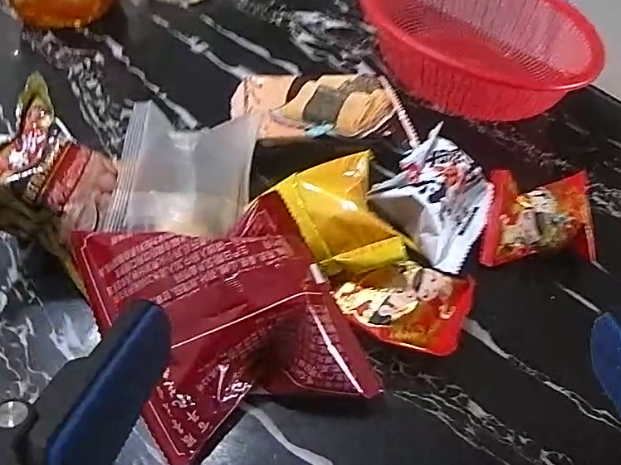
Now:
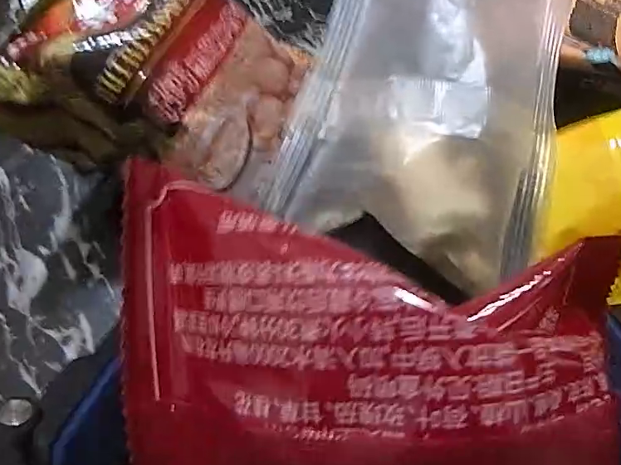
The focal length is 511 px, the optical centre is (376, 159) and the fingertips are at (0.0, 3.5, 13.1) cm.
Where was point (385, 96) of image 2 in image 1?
[150, 202]
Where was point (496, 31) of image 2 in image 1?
[207, 156]
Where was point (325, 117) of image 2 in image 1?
[125, 213]
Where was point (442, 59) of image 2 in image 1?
[178, 176]
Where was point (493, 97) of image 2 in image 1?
[199, 198]
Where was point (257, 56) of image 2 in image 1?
[98, 173]
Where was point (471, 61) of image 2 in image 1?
[191, 177]
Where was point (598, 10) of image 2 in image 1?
[331, 95]
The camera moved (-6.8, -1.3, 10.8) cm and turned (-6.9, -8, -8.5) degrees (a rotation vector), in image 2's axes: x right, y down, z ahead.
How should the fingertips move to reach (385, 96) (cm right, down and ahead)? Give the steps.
In image 1: (150, 202)
Lens distortion: too large to triangulate
Depth by eye ≈ 11.1 cm
Right of the camera = (x − centre x) × depth ÷ focal length = (385 − 376) × 11.1 ÷ 511 = 0.2 cm
Down from the camera = (y − centre y) × depth ÷ focal length = (96 − 159) × 11.1 ÷ 511 = -1.4 cm
Offset = (right, down, depth) − fingertips = (0.2, -1.4, 11.1) − (0.0, 3.5, 13.1) = (0.2, -4.9, -2.0) cm
Would the fingertips close on that exact spot? no
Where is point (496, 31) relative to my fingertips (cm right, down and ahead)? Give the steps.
In image 1: (207, 156)
Lens distortion: too large to triangulate
Depth by eye ≈ 11.9 cm
Right of the camera ≈ 2.9 cm
Down from the camera ≈ -3.1 cm
Offset = (right, down, depth) − fingertips = (2.9, -3.1, 11.9) − (0.0, 3.5, 13.1) = (2.9, -6.6, -1.2) cm
Would the fingertips close on that exact spot? no
